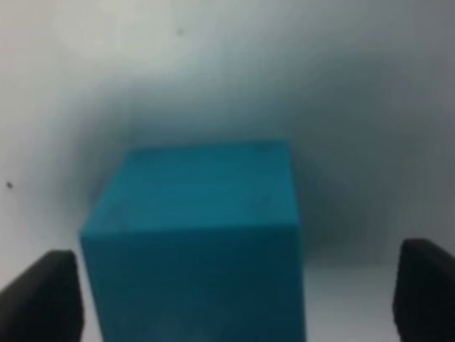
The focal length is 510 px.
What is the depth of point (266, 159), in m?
0.110
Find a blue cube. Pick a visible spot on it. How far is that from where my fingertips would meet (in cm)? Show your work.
Where the fingertips would meet: pixel (227, 269), depth ≈ 12.0 cm
Blue cube: pixel (198, 233), depth ≈ 9.1 cm
Ahead = object depth - fingertip depth = 9.1 - 12.0 = -2.9 cm
Right of the fingertips ≈ -0.6 cm
Down from the fingertips ≈ -1.4 cm
Distance = sqrt(ahead^2 + right^2 + down^2) = sqrt((-2.9)^2 + (-0.6)^2 + (-1.4)^2) = 3.3 cm
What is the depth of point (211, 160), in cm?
11.1
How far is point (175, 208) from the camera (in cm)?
9.6
